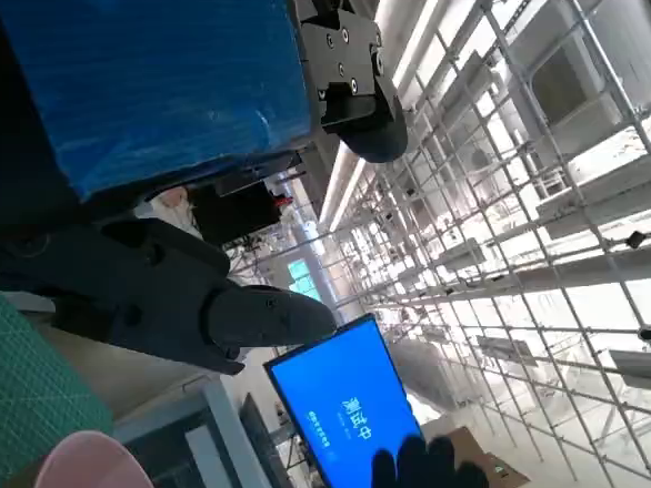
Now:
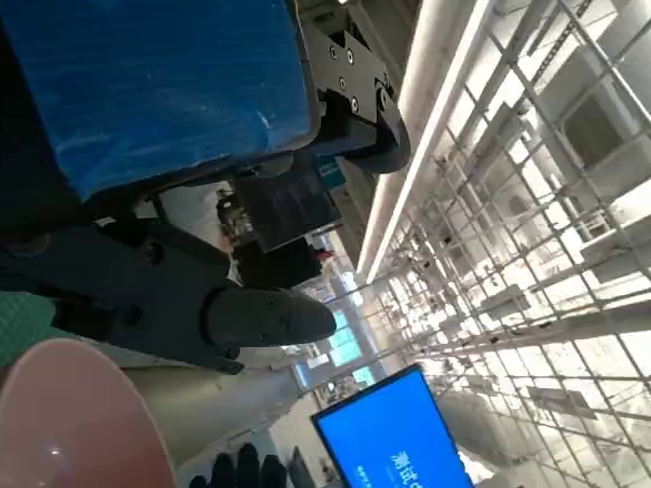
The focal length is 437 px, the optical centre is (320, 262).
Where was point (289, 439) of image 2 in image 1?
[241, 386]
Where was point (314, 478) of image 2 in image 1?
[267, 423]
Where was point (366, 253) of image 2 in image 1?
[329, 202]
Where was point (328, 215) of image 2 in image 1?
[291, 163]
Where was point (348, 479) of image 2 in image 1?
[300, 424]
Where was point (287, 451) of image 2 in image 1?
[239, 397]
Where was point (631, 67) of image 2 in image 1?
[602, 21]
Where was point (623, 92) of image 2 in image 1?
[592, 47]
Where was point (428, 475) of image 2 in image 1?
[376, 418]
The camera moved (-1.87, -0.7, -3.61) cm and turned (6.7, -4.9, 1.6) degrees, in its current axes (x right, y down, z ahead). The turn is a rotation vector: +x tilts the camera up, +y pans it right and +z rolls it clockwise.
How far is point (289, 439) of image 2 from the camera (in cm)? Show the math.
Match in image 1: (241, 386)
Lens distortion: small
With the camera's turn undone = (241, 386) rotated by (-6.7, 4.9, -1.6) degrees = (281, 443)
Shift in x = 281 − 289 = -8 px, too small to triangulate
Depth ≈ 125.7 cm
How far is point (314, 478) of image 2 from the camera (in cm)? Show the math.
Match in image 1: (267, 423)
Lens distortion: small
With the camera's turn undone = (267, 423) rotated by (-6.7, 4.9, -1.6) degrees = (308, 484)
Shift in x = 308 − 314 = -6 px, too small to triangulate
Depth ≈ 132.1 cm
